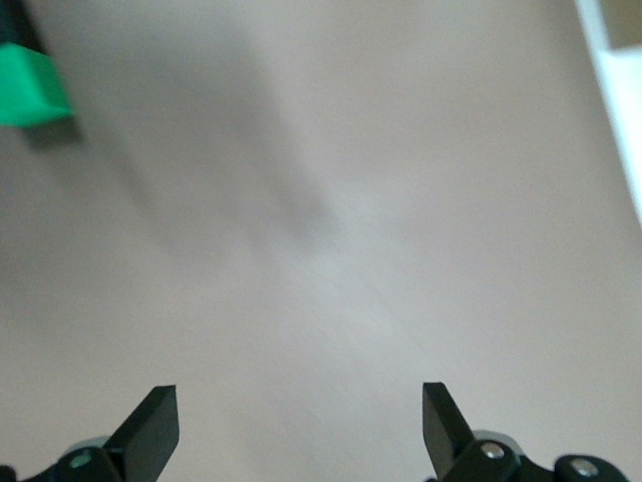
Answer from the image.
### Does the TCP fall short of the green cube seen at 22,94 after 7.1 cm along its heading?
yes

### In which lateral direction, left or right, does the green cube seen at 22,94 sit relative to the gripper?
left

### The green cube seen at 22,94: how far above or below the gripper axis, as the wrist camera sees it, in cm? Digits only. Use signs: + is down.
-13.3

